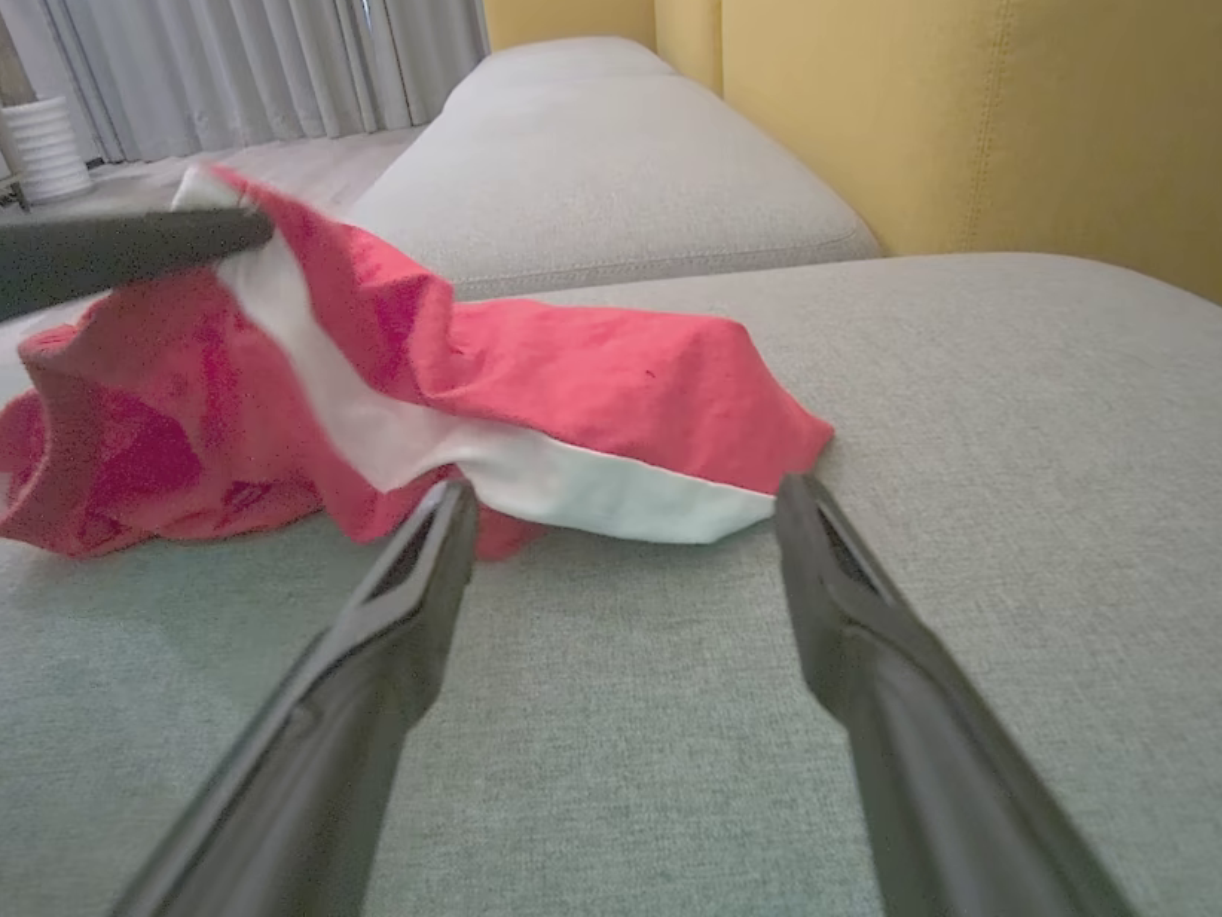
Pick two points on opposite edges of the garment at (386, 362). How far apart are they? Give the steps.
True size ~ 23.7 cm
Edge pixels: (23, 362), (763, 364)
Size in pixels = sqrt((763 - 23)**2 + (364 - 362)**2) = 740 px
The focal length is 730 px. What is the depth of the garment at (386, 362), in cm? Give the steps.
Distance = focal length * true size / size in pixels = 730 * 23.7 / 740 = 23.4 cm
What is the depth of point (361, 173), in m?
2.742
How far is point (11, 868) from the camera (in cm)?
17.7
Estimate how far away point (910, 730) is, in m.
0.068
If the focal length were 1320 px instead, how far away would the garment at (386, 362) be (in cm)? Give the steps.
Distance = focal length * true size / size in pixels = 1320 * 23.7 / 740 = 42.3 cm
